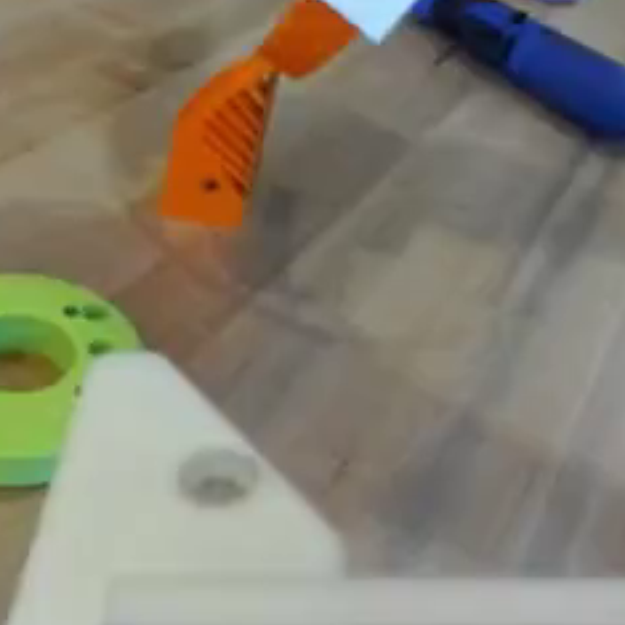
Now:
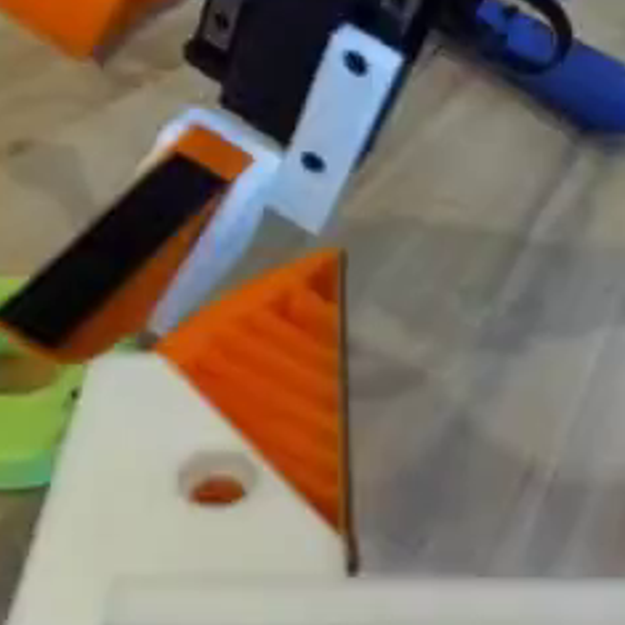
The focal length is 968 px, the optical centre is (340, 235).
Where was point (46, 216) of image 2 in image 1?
[54, 215]
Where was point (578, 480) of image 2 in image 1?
[581, 484]
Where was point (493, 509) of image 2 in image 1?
[496, 512]
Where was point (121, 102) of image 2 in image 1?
[127, 103]
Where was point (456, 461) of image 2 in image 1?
[459, 464]
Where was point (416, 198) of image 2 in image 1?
[422, 201]
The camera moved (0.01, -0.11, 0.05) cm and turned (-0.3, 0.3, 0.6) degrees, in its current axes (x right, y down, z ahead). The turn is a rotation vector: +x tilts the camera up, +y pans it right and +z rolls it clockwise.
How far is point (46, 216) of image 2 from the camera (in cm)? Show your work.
Same point in image 1: (54, 215)
Lens distortion: small
Corrected for the turn = (54, 215) rotated by (0.3, -0.3, -0.6) degrees = (48, 213)
Parallax in y = 213 − 216 = -3 px, too small to triangulate
Depth ≈ 43.5 cm
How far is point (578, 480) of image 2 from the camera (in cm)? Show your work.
Same point in image 1: (581, 484)
Lens distortion: small
Corrected for the turn = (581, 484) rotated by (0.3, -0.3, -0.6) degrees = (578, 476)
Parallax in y = 476 − 480 = -4 px, too small to triangulate
Depth ≈ 38.8 cm
